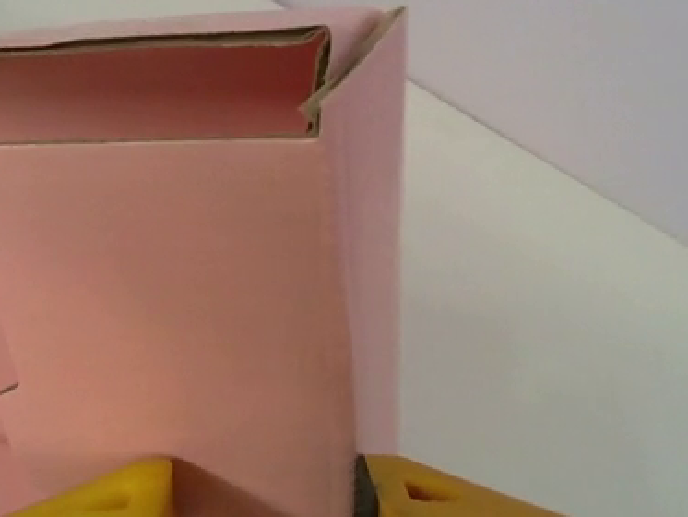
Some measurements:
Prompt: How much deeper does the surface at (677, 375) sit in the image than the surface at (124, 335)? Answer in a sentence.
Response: My estimate is 36.7 cm.

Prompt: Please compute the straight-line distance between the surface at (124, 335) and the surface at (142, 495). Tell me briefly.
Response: Estimated: 1.9 cm.

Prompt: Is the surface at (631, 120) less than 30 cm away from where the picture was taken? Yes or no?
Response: no

